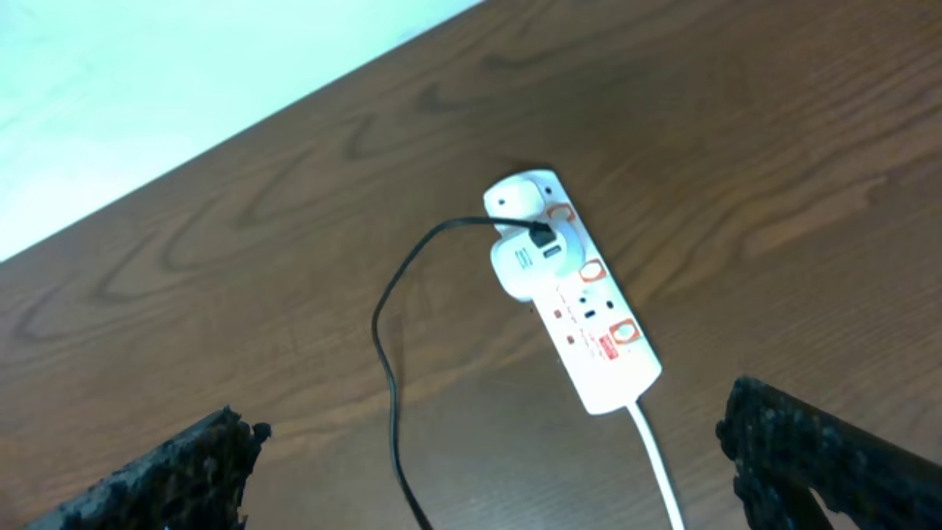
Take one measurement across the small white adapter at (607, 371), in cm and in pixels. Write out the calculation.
Physical span: about 28.5 cm
Edges: (502, 180), (676, 496)
Apparent span = sqrt((676 - 502)^2 + (496 - 180)^2) = 361 px
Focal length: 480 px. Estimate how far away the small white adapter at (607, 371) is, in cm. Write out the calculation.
Depth = focal length * physical span / apparent span = 480 * 28.5 / 361 = 37.9 cm
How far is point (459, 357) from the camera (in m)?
0.421
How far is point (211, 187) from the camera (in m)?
0.535
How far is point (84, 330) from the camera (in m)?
0.529
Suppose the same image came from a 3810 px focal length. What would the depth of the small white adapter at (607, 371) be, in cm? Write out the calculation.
Depth = focal length * physical span / apparent span = 3810 * 28.5 / 361 = 300.8 cm
